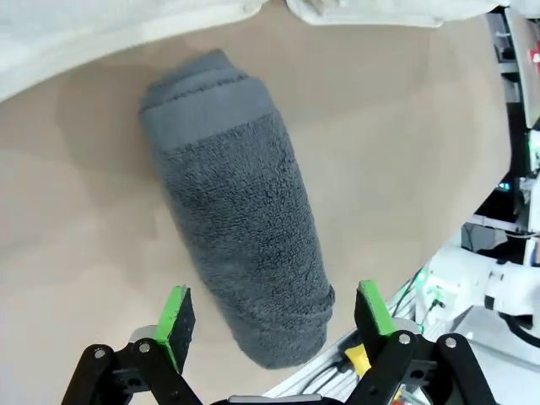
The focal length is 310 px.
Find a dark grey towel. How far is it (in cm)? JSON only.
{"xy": [228, 169], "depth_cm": 14.8}
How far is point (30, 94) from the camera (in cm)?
14.3
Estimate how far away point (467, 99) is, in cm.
40.6
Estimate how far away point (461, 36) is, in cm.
39.3
